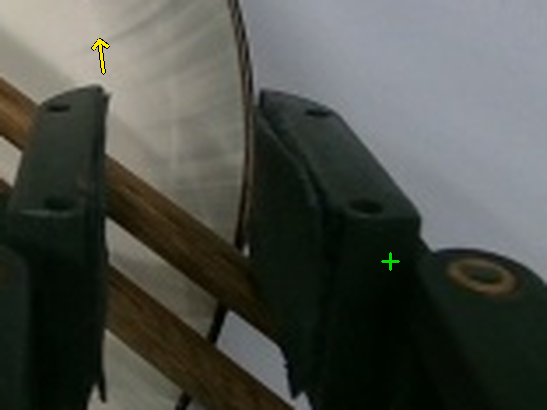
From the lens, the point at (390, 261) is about 7.9 centimetres away.
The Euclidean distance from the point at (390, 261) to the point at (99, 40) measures 7.9 centimetres.
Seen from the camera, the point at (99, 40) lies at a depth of 13.5 centimetres.
